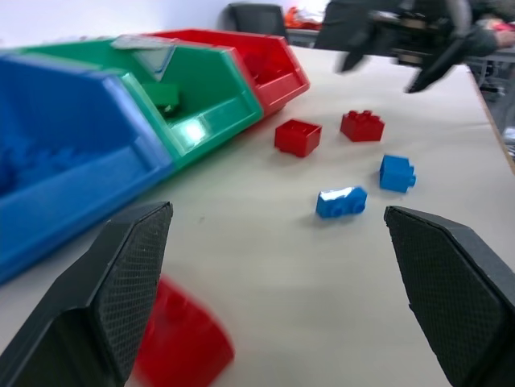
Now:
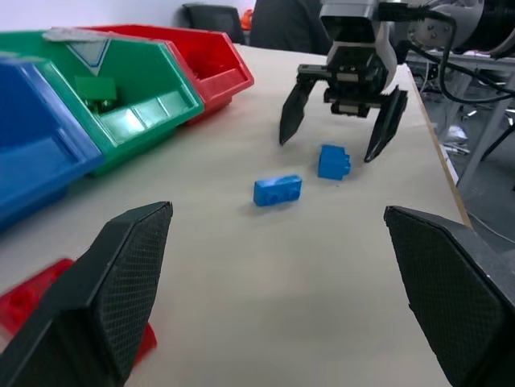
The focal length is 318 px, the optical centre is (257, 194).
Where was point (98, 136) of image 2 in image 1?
[169, 144]
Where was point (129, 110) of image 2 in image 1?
[195, 117]
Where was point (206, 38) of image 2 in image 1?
[263, 42]
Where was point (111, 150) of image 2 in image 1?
[180, 158]
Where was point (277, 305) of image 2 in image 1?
[348, 325]
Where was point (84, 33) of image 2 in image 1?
[150, 40]
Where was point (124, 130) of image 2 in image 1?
[191, 137]
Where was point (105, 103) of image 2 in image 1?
[168, 108]
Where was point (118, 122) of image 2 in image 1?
[186, 130]
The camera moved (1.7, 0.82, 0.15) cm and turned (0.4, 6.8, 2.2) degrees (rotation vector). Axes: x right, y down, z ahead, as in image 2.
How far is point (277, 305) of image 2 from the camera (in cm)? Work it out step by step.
In image 1: (348, 325)
Lens distortion: small
Without the rotation = (348, 325) rotated by (-0.4, -6.8, -2.2) degrees = (313, 321)
Parallax in x = 313 - 277 = 36 px
Pixels from centre = 313 - 257 = 56 px
Depth = (focal length * move right - pixels from centre * move ahead) / parallax = (318 * 1.7 - 56 * 0.15) / 36 = (540.6 - 8.4) / 36 = 532.2 / 36 = 14.8 cm
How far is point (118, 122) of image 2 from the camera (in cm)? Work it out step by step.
In image 1: (186, 130)
Lens distortion: small
Without the rotation = (186, 130) rotated by (-0.4, -6.8, -2.2) degrees = (143, 134)
Parallax in x = 143 - 118 = 25 px
Pixels from centre = 143 - 257 = -114 px
Depth = (focal length * move right - pixels from centre * move ahead) / parallax = (318 * 1.7 - (-114) * 0.15) / 25 = (540.6 - (-17.1)) / 25 = 557.7 / 25 = 22.3 cm
